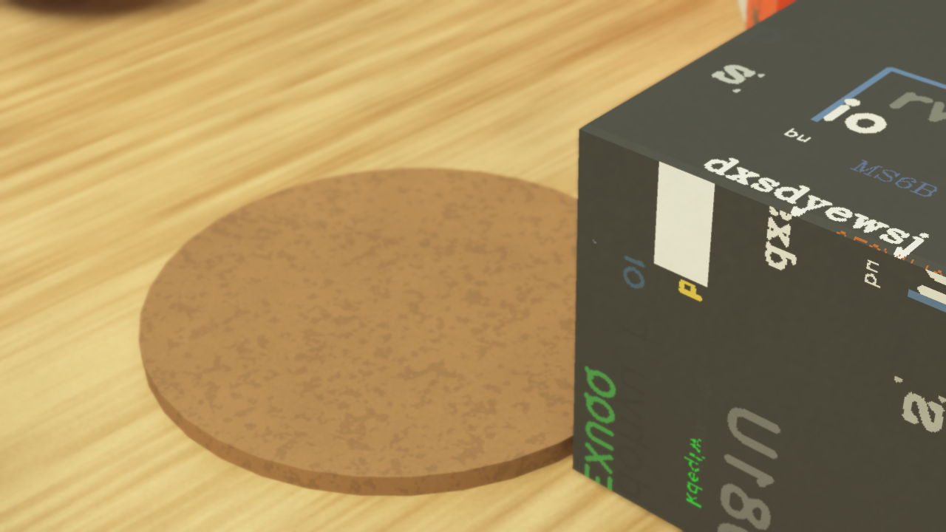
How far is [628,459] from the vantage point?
247mm

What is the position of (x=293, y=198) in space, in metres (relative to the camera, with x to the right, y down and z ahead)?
(-0.036, -0.014, 0.323)

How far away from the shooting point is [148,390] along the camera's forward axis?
278mm

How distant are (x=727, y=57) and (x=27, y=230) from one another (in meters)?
0.155

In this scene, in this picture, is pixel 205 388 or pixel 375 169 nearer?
pixel 205 388

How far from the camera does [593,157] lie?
0.223 metres

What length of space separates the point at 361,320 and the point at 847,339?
10.6 centimetres

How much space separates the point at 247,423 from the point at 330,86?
0.417ft

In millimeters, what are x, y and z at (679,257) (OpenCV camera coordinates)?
(28, -1, 220)

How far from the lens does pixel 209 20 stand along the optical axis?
15.85 inches

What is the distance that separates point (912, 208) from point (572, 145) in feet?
0.490

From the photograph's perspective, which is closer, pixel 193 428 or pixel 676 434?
pixel 676 434

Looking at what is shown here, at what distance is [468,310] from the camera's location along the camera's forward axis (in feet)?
0.949

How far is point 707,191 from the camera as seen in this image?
0.211m

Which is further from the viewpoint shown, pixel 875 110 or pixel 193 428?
pixel 193 428

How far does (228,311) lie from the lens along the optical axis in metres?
0.291

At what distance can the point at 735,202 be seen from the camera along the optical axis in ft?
0.685
